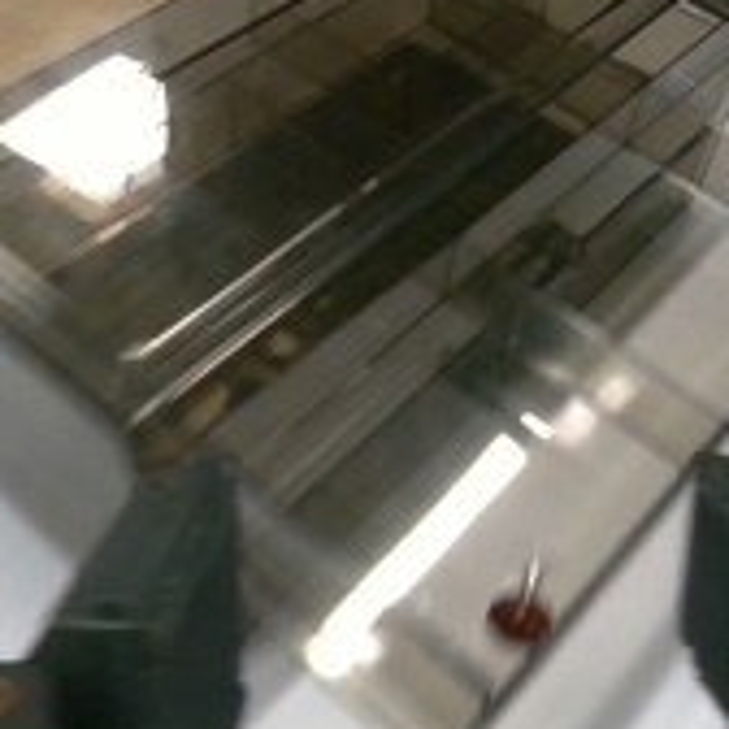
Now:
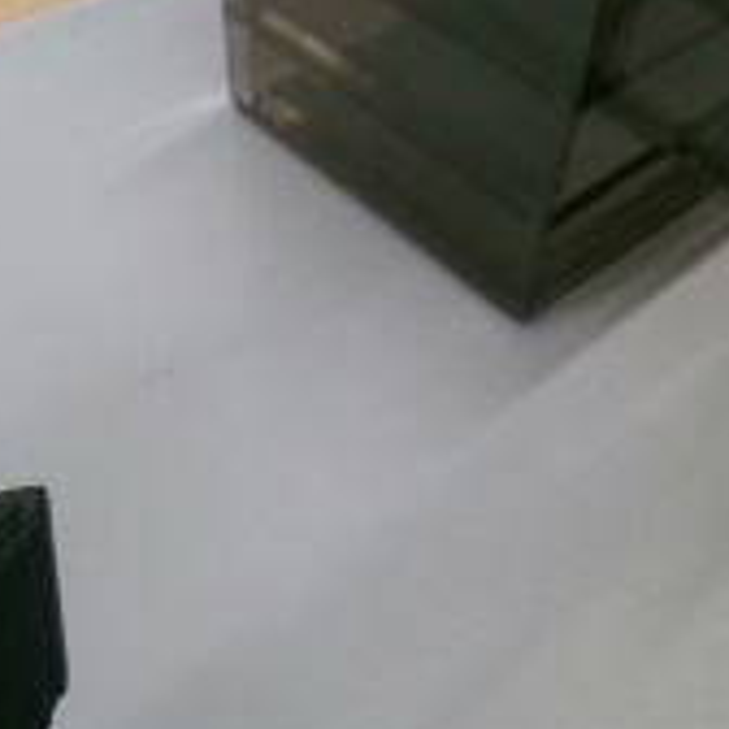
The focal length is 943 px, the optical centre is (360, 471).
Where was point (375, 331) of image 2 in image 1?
hidden
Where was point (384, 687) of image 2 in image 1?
out of view
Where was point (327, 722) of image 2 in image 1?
out of view
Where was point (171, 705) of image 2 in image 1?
out of view
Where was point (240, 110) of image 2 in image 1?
out of view
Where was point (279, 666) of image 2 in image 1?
out of view
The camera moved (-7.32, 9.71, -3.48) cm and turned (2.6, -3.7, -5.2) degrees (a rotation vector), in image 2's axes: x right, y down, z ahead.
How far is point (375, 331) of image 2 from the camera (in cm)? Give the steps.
Match in image 1: hidden, so can't triangulate
Estimated depth: about 25.8 cm
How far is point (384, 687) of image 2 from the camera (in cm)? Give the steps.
Match in image 1: out of view, so can't triangulate
Estimated depth: about 19.8 cm
